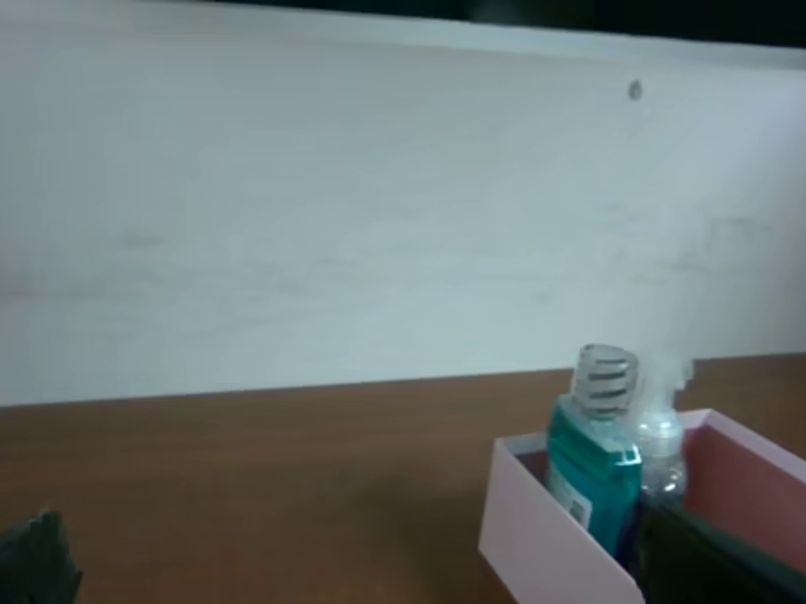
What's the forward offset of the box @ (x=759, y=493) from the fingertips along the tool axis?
Roughly 0.257 meters.
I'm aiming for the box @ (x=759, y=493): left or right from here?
Right.
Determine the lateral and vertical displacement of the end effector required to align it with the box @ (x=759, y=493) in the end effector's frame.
Right by 0.286 meters, then down by 0.220 meters.
